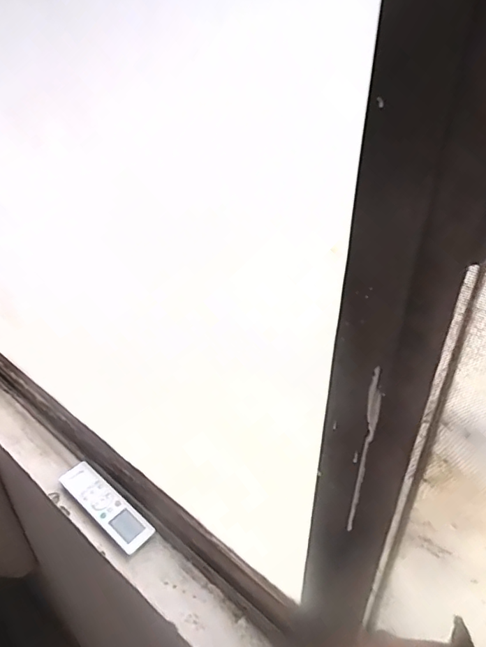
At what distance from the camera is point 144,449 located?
1825mm

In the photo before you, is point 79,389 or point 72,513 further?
point 79,389

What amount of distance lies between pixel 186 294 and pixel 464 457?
1.34 metres

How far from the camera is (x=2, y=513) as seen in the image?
1037 millimetres

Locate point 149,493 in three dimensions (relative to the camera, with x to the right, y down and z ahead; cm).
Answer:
(-14.1, 25.6, 72.0)

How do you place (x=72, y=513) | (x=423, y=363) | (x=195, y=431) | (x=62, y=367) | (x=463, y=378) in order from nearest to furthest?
(x=423, y=363) < (x=463, y=378) < (x=72, y=513) < (x=62, y=367) < (x=195, y=431)

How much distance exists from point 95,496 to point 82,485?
3.2 centimetres

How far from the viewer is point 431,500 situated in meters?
0.39

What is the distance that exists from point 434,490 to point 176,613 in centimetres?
42.5

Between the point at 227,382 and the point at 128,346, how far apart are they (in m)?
0.38

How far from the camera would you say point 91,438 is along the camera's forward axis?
0.79m

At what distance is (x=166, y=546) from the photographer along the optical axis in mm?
701

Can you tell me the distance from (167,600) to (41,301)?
998 millimetres

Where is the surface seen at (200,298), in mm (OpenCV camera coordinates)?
(-150, -87, 1659)

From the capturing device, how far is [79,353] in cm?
158.8

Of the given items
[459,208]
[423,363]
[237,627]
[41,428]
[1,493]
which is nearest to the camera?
[459,208]

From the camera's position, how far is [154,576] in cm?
66.8

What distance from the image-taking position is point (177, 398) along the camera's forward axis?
5.714ft

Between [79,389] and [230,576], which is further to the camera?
[79,389]

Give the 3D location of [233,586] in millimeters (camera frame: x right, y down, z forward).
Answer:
(-12, 348, 632)

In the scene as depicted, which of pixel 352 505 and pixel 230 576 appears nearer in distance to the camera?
pixel 352 505

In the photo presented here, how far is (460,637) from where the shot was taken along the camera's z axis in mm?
304

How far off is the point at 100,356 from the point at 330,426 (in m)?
1.40
